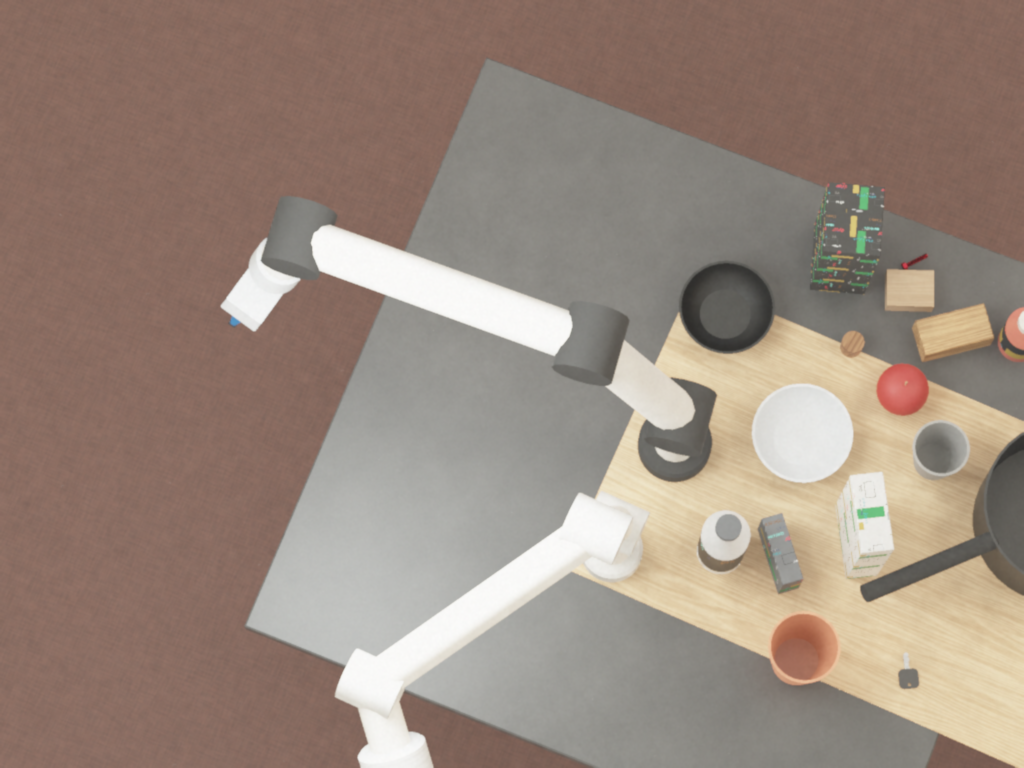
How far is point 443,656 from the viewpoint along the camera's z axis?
3248 mm

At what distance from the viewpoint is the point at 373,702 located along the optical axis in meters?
3.254

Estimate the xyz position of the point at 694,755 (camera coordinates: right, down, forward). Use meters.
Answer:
(0.214, 0.435, 3.685)

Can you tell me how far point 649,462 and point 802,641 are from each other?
0.909ft

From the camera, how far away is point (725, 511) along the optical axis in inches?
143.02

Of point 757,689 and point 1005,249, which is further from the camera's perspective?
point 1005,249

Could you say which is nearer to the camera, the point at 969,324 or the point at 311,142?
the point at 969,324

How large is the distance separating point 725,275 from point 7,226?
1.310 m

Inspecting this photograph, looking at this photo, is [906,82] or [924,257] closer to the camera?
[924,257]

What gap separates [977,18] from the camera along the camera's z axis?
4706 millimetres

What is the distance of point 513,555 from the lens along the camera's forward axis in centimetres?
374.0

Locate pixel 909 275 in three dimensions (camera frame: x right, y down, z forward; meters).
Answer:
(0.478, -0.131, 3.790)

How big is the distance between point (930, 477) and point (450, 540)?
573mm

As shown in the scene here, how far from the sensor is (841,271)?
3.718m

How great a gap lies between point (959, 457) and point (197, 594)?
1279 mm

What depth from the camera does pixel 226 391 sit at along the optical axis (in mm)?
4580

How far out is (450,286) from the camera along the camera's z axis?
339.7 cm
